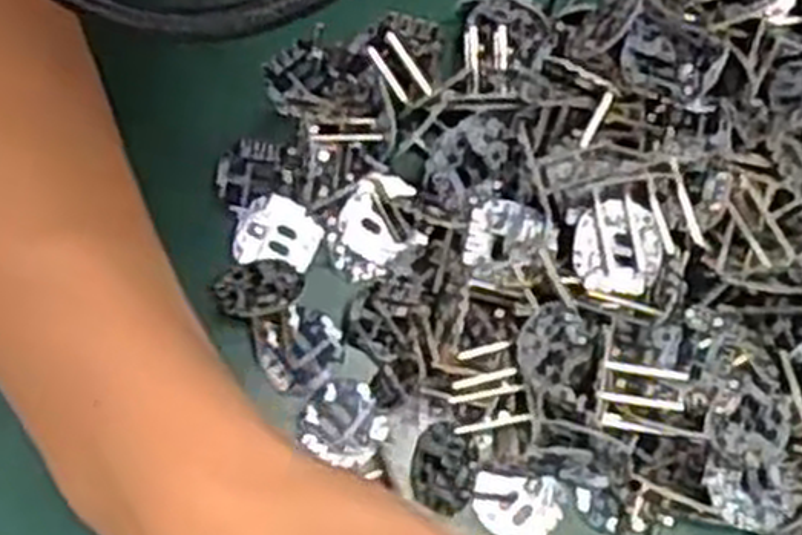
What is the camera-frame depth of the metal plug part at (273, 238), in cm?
34.4
